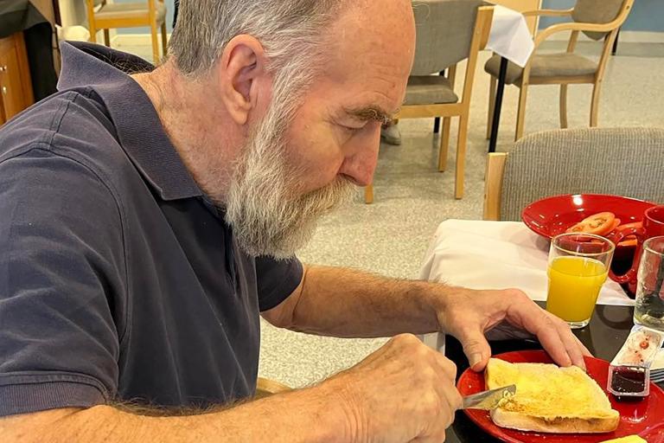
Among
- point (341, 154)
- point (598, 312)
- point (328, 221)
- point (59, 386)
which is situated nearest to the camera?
point (59, 386)

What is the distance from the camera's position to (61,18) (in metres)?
4.74

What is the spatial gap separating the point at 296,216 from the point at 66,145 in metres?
0.32

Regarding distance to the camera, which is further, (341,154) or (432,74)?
(432,74)

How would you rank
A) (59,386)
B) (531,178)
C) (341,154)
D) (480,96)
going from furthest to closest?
(480,96), (531,178), (341,154), (59,386)

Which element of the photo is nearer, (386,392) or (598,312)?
(386,392)

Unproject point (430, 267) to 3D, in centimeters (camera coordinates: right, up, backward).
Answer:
(18, -9, -133)

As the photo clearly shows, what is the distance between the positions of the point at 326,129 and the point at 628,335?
53 cm

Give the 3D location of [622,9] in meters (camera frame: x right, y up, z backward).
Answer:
(1.55, 1.12, -3.83)

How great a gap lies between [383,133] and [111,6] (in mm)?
2052

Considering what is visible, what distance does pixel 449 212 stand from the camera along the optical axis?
317 centimetres

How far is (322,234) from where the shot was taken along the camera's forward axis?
116 inches

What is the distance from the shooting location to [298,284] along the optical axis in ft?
4.08

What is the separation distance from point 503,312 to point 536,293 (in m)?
0.15

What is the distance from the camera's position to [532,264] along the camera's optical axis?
48.3 inches

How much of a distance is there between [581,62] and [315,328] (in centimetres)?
300

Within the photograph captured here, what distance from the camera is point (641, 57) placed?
19.6 ft

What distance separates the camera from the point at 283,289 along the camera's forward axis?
3.98ft

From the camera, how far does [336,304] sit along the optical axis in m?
1.25

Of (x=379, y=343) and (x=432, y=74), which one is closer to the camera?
(x=379, y=343)

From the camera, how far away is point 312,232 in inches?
38.8

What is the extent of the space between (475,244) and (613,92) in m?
4.23

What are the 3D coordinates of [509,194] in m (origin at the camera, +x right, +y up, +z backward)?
(0.38, 0.06, -1.56)
